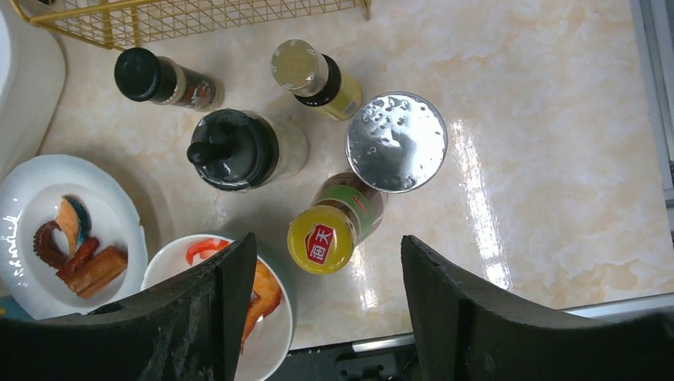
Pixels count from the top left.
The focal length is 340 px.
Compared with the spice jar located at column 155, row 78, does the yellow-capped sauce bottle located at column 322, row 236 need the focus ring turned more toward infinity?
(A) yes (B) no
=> B
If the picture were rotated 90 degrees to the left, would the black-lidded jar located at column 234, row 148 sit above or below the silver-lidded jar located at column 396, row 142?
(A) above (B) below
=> B
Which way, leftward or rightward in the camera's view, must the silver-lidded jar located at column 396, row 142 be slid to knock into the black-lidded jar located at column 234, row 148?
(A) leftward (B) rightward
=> A
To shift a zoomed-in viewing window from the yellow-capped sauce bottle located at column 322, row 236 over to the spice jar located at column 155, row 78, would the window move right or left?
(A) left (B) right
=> A
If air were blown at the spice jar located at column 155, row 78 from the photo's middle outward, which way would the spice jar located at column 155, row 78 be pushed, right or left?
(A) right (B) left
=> B
